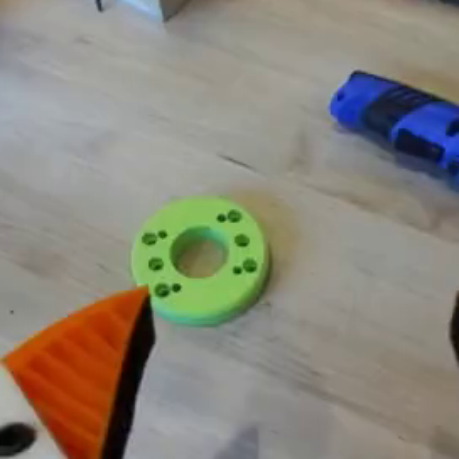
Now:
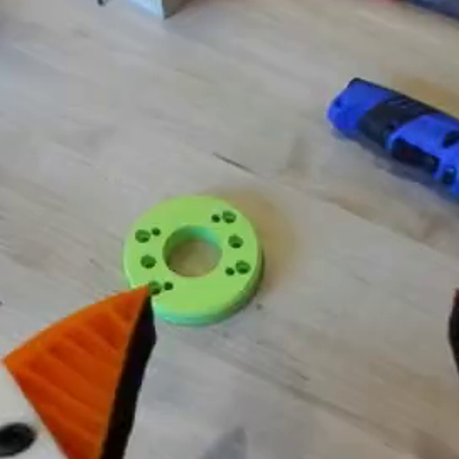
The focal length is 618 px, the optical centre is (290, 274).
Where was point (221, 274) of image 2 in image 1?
[229, 273]
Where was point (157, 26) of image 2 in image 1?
[157, 29]
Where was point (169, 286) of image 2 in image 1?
[177, 287]
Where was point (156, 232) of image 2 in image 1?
[162, 234]
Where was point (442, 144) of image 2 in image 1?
[447, 133]
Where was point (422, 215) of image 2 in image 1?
[429, 205]
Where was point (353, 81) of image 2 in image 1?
[354, 74]
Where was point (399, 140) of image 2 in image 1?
[402, 131]
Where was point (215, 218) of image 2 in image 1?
[220, 218]
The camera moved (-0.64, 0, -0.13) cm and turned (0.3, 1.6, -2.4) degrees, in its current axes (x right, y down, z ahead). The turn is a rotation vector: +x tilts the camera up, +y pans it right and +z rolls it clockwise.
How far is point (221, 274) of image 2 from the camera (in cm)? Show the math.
In image 1: (229, 273)
Lens distortion: small
With the camera's turn undone = (229, 273) rotated by (-0.3, -1.6, 2.4) degrees = (212, 273)
Parallax in x = 212 - 221 = -9 px, too small to triangulate
Depth by eye ≈ 39.2 cm
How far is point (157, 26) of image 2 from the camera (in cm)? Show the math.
In image 1: (157, 29)
Lens distortion: small
With the camera's turn undone = (157, 29) rotated by (-0.3, -1.6, 2.4) degrees = (150, 25)
Parallax in x = 150 - 157 = -7 px, too small to triangulate
Depth by eye ≈ 50.4 cm
